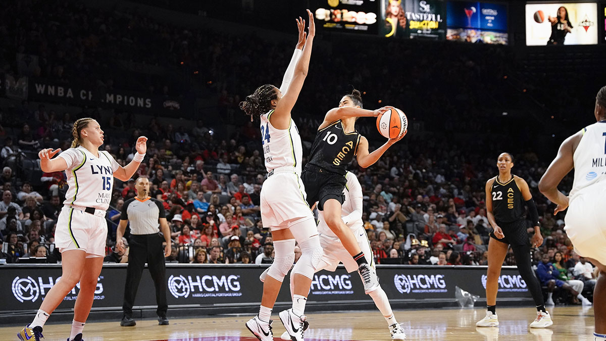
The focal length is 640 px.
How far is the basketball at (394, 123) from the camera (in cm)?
606.2
